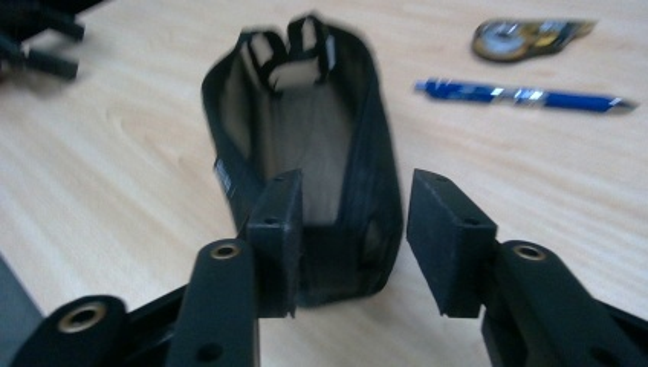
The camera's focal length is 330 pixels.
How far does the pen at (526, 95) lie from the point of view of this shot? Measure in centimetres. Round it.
24
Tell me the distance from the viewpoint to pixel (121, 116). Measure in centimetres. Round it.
31
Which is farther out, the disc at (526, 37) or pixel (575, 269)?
disc at (526, 37)
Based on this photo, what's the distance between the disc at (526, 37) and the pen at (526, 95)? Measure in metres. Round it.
0.07
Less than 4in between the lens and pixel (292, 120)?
no
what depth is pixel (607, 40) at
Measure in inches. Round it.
11
